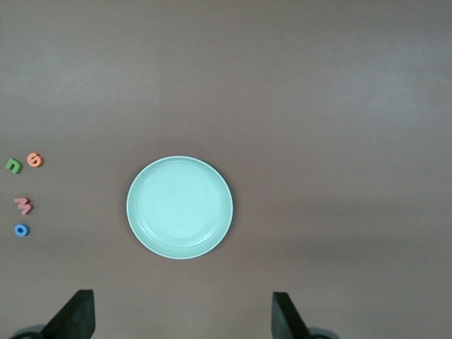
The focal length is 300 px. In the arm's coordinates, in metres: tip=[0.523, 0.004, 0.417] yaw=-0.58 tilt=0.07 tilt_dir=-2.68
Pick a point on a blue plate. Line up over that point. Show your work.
Blue plate: pixel (180, 205)
Spot straight below the gripper: (205, 182)
Error right in the image ≈ -0.048 m
Error up in the image ≈ -0.043 m
Image right, in the arm's axes = (cos(yaw), sin(yaw)) = (cos(-0.58), sin(-0.58)) = (0.836, -0.548)
Image up, in the arm's axes = (-sin(yaw), cos(yaw)) = (0.548, 0.836)
Move = error right · image right + error up · image up = -0.048 · (0.836, -0.548) + (-0.043) · (0.548, 0.836) = (-0.064, -0.010) m
New position = tip + move = (0.523, 0.004) + (-0.064, -0.010) = (0.459, -0.006) m
Distance to move = √((-0.064)² + (-0.010)²) = 0.065 m
Lined up already (within 0.02 m)? 0.065 ≥ 0.02, so no
